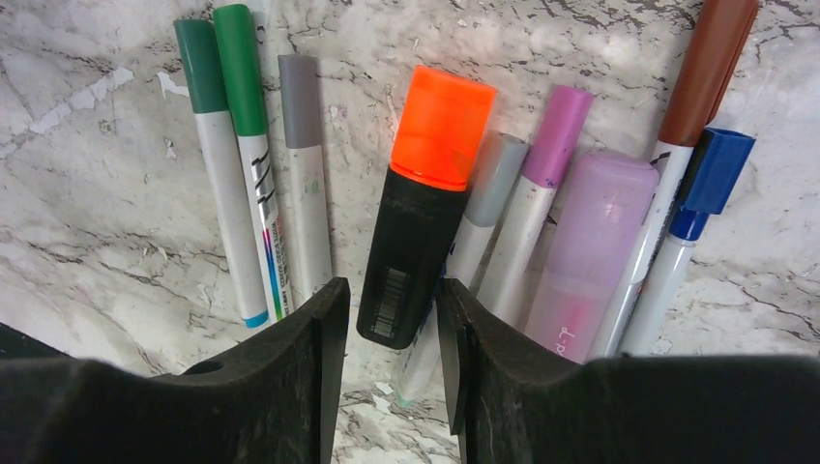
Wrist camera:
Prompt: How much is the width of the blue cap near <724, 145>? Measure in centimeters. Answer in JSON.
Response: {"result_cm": 1.3}

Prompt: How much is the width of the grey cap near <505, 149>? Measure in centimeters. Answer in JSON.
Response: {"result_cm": 1.3}

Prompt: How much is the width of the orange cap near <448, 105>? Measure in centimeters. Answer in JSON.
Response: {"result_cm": 2.6}

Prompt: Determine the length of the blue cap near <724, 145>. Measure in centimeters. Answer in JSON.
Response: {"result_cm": 3.4}

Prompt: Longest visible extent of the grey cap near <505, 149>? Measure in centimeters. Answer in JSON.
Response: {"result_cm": 3.4}

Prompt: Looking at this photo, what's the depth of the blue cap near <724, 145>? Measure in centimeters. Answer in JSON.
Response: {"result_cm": 11.7}

